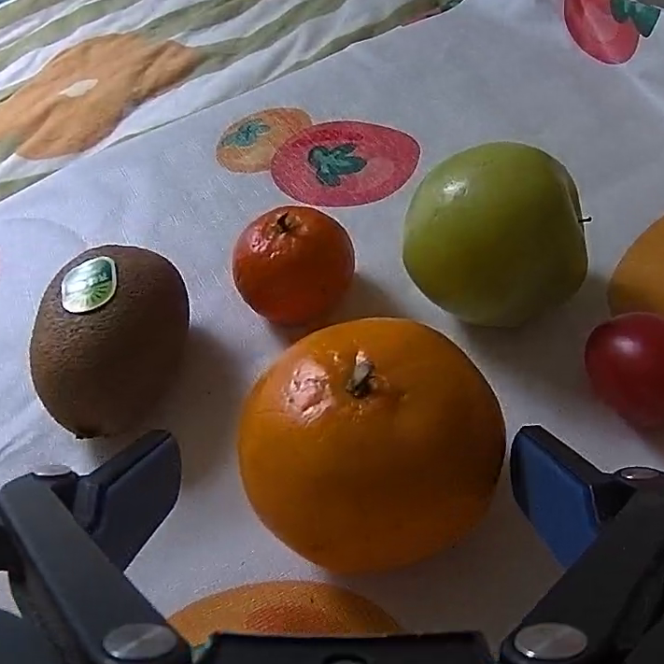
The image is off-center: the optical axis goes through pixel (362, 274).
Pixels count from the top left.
> Locate the green apple in 3D relative to the camera. Output x, y, z in inches, where the axes are x right, y up, z forward.
(1.5, 0.5, 7.1)
